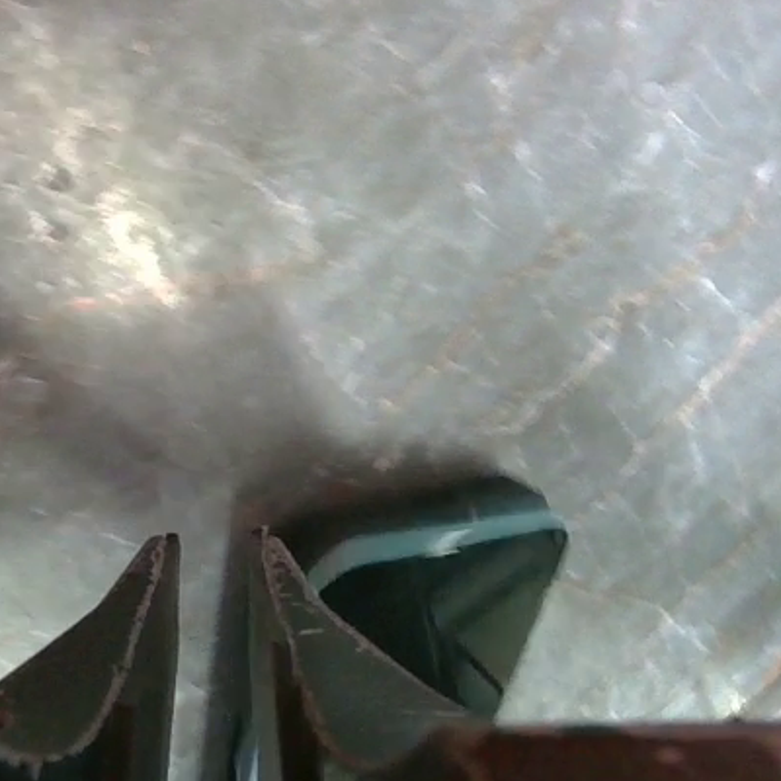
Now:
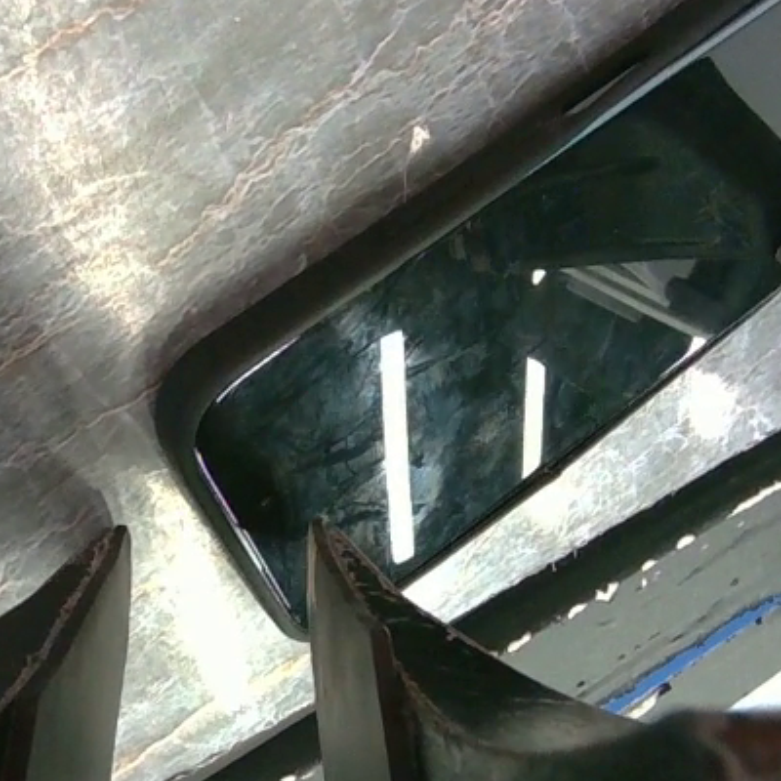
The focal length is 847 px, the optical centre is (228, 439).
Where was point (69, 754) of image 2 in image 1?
on the gripper
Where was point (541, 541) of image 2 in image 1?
out of view
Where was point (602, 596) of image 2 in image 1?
out of view
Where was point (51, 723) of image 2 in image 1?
on the gripper
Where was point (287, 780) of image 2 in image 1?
out of view
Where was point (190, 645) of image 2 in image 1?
out of view
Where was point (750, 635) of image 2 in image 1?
out of view
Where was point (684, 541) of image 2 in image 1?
out of view
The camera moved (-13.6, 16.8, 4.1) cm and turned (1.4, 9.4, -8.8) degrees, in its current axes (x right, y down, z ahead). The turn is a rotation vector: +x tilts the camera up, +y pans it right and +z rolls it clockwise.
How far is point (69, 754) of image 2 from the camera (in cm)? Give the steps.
Same point in image 1: it moves with the camera, so can't triangulate
Depth by eye ≈ 8.5 cm
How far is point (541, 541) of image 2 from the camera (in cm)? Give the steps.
Same point in image 1: out of view, so can't triangulate
Depth by eye ≈ 21.7 cm
